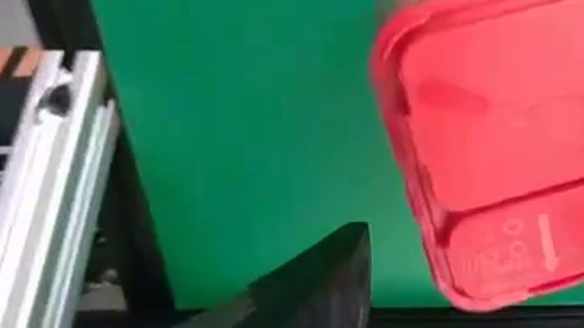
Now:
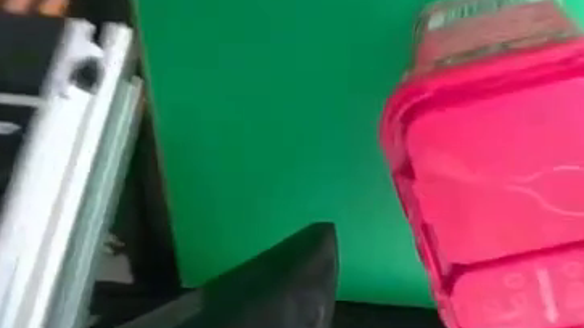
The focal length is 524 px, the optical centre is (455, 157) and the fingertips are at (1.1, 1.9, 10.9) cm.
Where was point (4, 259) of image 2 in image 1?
out of view
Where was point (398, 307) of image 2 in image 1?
[389, 309]
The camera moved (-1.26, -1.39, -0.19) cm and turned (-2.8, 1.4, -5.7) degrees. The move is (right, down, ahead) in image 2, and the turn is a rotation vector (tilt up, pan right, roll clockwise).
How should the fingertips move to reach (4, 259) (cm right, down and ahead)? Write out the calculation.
In image 1: out of view, so can't triangulate
Estimated depth ≈ 14.9 cm
Right of the camera ≈ -13.0 cm
Down from the camera ≈ 3.0 cm
Offset = (right, down, depth) − fingertips = (-13.0, 3.0, 14.9) − (1.1, 1.9, 10.9) = (-14.1, 1.1, 4.0) cm
Would closing now pinch that exact spot? no
